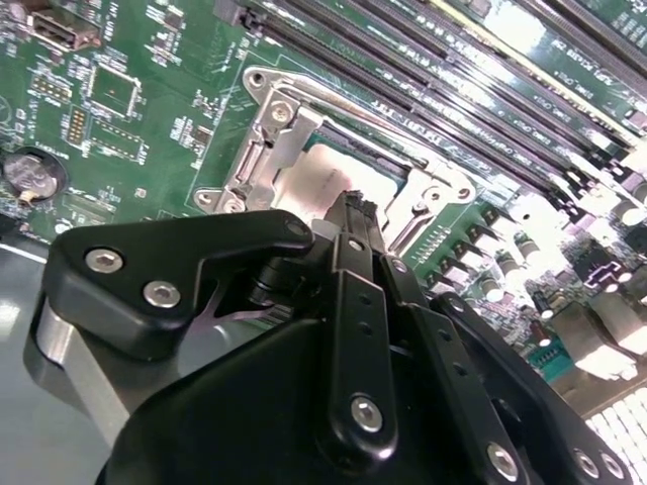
Could you tell me how far apart the point at (522,93) and the point at (446,284) really are? Answer in inches. Format: JSON
=> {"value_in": 3.5}
Hey, which is nearer the camera, the point at (446,284) or the point at (68,73)? Format: JSON
=> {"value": "point at (68,73)"}
What distance is the point at (392,208) from the camera at? Answer in inches. Format: JSON
=> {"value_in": 6.5}
How far from the camera would you say the point at (109,244) is? Answer in inches. Format: JSON
=> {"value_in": 3.1}
Pick the farther one: the point at (579,431) or the point at (53,32). Format: JSON
=> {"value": "point at (53,32)"}
Give the depth of the point at (522,93) relative to the camera. Answer in inches. Format: JSON
=> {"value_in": 5.6}
Distance, the point at (109,244) to the point at (392,208)? Answer in inches. Format: JSON
=> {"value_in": 4.5}
